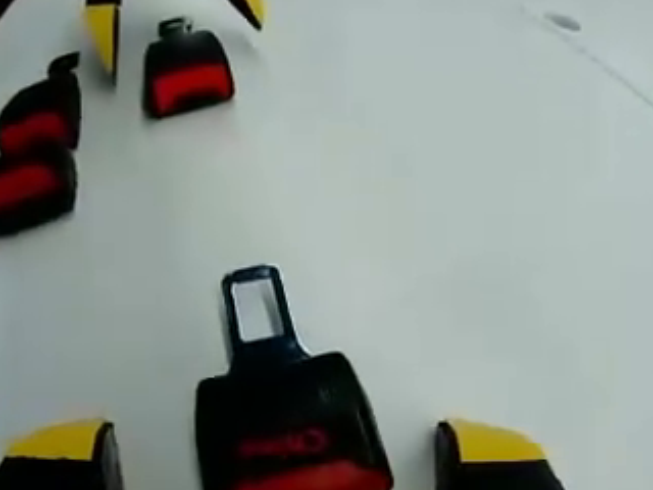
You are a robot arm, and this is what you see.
Query: Compared with the point at (464, 233), is the point at (254, 164) closer to the camera? Answer yes or no.
Result: No
Query: How far from the point at (464, 233) is the point at (254, 164)? Use centimetres. Roughly is fine. Digits only.
Result: 10
Query: What's the distance from my viewpoint to the point at (245, 482)? Use centimetres. Roughly is fine. Digits only.
Result: 8
Query: From where this photo was taken, how far away is the point at (366, 223)? Use centimetres. Roughly is fine. Digits only.
Result: 18
Query: How far does the camera sit from the point at (54, 145)? Use centimetres. Roughly is fine. Digits only.
Result: 18
Query: Is the point at (266, 248) less than 10 cm from the camera? Answer yes or no.
Result: No
